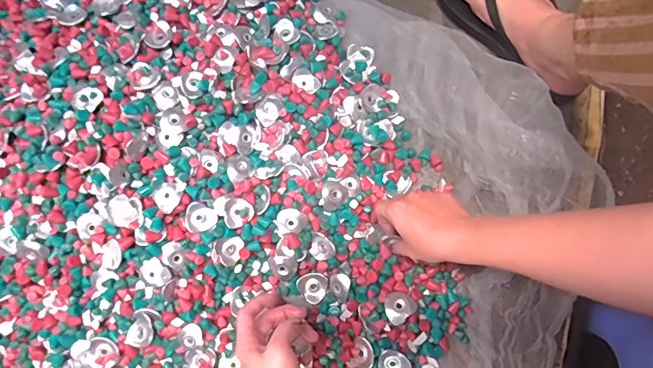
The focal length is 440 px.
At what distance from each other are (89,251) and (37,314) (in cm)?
9.5

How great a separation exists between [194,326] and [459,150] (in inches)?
14.59

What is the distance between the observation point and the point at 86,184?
1.638 feet

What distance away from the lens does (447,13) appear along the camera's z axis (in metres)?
0.59

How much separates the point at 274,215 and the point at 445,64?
0.884ft

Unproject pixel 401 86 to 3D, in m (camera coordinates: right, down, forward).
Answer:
(0.095, -0.125, 0.558)

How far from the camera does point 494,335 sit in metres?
0.50

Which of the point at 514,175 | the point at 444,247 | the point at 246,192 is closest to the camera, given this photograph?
the point at 444,247

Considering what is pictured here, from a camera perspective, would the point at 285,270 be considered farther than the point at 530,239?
Yes

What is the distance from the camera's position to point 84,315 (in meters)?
0.50

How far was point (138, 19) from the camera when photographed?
0.55 meters

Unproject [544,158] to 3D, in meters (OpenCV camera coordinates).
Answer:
(0.224, -0.026, 0.452)

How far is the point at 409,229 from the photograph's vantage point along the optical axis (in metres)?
0.46

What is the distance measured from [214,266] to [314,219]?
0.433ft

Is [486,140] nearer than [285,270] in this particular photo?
Yes

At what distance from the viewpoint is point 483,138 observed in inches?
18.59

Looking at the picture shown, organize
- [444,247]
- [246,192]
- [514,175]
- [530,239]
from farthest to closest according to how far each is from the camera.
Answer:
[246,192] > [514,175] > [444,247] > [530,239]

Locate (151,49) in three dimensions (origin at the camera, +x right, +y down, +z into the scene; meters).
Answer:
(-0.217, -0.167, 0.544)

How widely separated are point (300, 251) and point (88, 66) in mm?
336

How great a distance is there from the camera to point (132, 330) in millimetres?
504

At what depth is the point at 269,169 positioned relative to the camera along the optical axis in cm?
52.7

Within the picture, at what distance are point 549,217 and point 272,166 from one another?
30.2cm

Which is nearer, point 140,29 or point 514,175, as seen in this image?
point 514,175
